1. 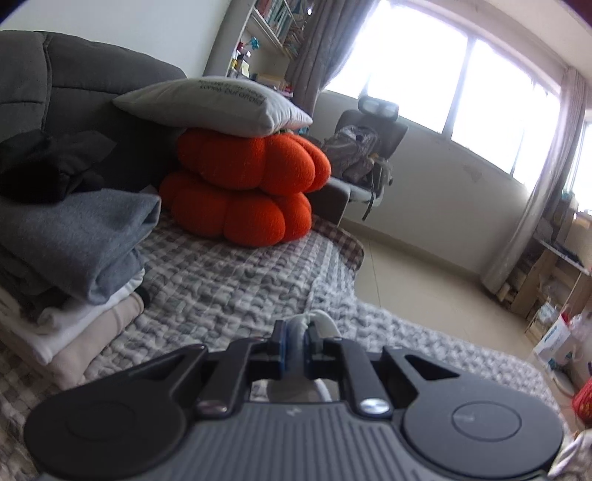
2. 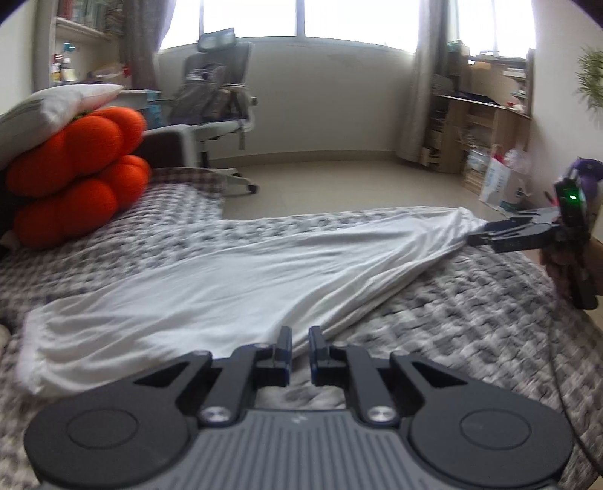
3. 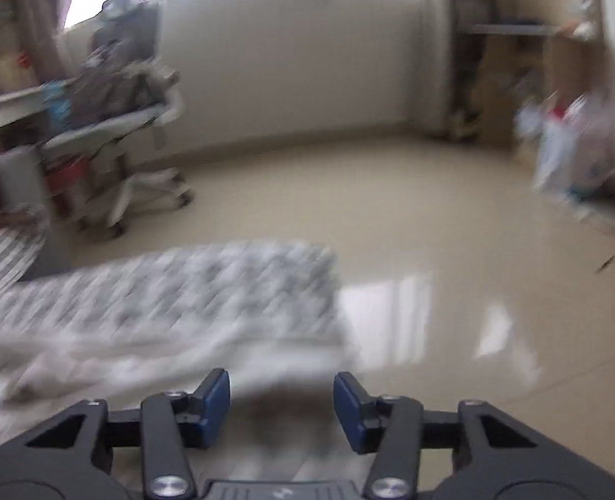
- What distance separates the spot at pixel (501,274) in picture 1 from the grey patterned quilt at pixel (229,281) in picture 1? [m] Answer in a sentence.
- Measured point to point, the spot at pixel (501,274) in picture 1 and the grey patterned quilt at pixel (229,281) in picture 1 are 2.433 m apart.
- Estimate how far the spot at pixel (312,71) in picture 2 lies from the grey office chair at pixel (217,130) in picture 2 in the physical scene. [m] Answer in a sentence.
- In the real scene, the grey office chair at pixel (217,130) in picture 2 and the spot at pixel (312,71) in picture 2 are separated by 1.153 m, point to point.
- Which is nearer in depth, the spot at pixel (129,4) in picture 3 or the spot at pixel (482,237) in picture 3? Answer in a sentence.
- Of the spot at pixel (129,4) in picture 3 and the spot at pixel (482,237) in picture 3, the shallower in depth is the spot at pixel (482,237) in picture 3.
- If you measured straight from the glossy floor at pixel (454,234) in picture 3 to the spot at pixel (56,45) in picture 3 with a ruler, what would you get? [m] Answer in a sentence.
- Measured point to point, the glossy floor at pixel (454,234) in picture 3 and the spot at pixel (56,45) in picture 3 are 2.177 m apart.
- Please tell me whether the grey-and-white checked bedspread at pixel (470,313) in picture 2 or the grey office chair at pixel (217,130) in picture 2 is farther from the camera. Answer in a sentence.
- Depth comparison of the grey-and-white checked bedspread at pixel (470,313) in picture 2 and the grey office chair at pixel (217,130) in picture 2: the farther is the grey office chair.
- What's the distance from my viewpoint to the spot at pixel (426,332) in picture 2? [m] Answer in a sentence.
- The spot at pixel (426,332) in picture 2 has a depth from the camera of 0.235 m.
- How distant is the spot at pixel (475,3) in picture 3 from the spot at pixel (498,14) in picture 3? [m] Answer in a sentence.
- The spot at pixel (498,14) in picture 3 and the spot at pixel (475,3) in picture 3 are 0.149 m apart.
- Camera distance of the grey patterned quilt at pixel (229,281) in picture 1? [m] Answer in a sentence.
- The distance from the camera to the grey patterned quilt at pixel (229,281) in picture 1 is 0.422 m.
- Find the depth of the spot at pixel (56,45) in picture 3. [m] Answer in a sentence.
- The distance from the camera to the spot at pixel (56,45) in picture 3 is 1.524 m.
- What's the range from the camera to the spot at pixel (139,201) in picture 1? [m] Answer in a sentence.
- From where the picture was taken, the spot at pixel (139,201) in picture 1 is about 0.226 m away.
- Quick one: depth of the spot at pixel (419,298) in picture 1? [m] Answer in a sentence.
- In camera coordinates, the spot at pixel (419,298) in picture 1 has a depth of 1.571 m.
